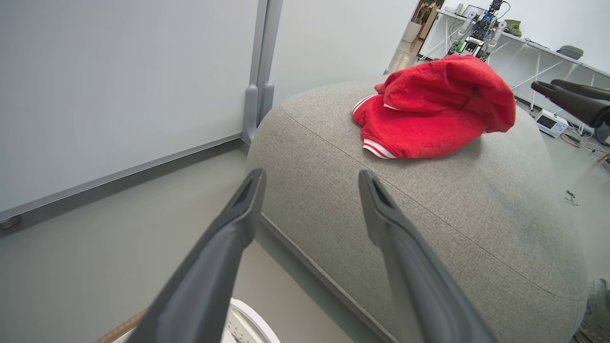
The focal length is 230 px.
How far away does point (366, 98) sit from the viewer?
0.38m

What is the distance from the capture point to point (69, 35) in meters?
0.33

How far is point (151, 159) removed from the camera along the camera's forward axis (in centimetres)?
55.5

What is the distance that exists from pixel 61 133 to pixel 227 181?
1.203 feet

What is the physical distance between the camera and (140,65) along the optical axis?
42.6cm

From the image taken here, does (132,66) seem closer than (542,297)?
No

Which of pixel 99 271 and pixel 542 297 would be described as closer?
pixel 542 297

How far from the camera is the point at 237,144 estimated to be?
2.658ft

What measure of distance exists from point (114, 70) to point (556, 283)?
717mm

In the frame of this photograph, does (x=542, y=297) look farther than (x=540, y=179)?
No

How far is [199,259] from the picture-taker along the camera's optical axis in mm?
65

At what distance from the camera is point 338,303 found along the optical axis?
19.41 inches

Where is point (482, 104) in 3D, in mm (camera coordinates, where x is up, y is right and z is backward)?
(86, 255, -332)

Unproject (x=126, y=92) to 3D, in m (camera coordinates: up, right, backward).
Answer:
(0.137, -0.345, -0.432)

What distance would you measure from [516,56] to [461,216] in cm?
394.8

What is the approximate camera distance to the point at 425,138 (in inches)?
12.56

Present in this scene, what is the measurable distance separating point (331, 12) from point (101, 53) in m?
0.64
